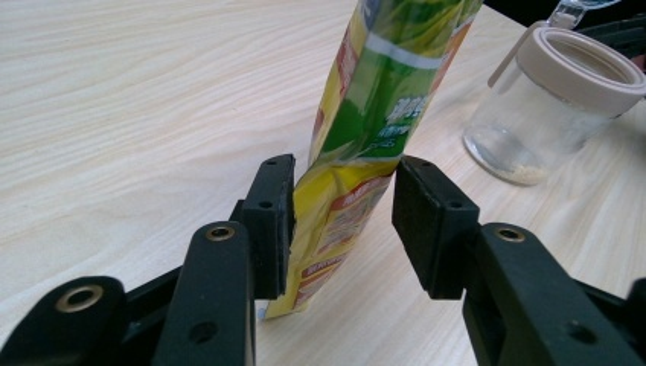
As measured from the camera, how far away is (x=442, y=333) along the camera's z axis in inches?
6.80

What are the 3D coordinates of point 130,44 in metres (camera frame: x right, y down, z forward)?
(-0.154, -0.111, 0.264)

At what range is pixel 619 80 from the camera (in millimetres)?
226

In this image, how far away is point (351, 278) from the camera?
0.181 m

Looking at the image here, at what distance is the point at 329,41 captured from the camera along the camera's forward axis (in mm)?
342

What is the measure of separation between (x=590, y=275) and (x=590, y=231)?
0.044 meters

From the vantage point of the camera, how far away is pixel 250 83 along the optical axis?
0.268 m

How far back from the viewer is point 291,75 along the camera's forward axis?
0.944 feet

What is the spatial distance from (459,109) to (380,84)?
0.877ft

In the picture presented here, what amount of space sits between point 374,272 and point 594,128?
0.181 m

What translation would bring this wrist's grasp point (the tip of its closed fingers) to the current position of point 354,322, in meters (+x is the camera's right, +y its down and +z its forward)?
(0.006, 0.064, 0.053)

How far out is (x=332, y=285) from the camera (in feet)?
0.576

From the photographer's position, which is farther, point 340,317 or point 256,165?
point 256,165

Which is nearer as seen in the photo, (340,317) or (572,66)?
(340,317)

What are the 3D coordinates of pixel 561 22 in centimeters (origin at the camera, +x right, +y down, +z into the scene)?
(17.9, -12.0, 24.4)

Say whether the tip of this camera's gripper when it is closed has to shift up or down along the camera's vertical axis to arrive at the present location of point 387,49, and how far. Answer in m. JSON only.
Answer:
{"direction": "up", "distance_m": 0.038}

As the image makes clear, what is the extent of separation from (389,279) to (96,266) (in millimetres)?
148

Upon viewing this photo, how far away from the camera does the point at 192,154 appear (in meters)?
0.209

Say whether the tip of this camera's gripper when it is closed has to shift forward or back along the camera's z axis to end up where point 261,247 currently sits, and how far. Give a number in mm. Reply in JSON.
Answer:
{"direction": "back", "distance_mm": 33}

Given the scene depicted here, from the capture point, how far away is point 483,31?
1.530 ft

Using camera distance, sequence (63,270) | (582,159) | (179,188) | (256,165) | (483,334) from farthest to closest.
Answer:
(582,159) > (256,165) > (179,188) > (63,270) > (483,334)

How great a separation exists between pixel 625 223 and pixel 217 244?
0.334 metres

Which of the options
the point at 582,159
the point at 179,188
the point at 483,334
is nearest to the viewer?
the point at 483,334

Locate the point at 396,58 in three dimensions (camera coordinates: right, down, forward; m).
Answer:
(0.018, -0.029, 0.078)

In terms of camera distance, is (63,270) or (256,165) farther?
(256,165)

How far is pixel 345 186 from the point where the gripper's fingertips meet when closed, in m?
0.015

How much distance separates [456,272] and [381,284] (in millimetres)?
105
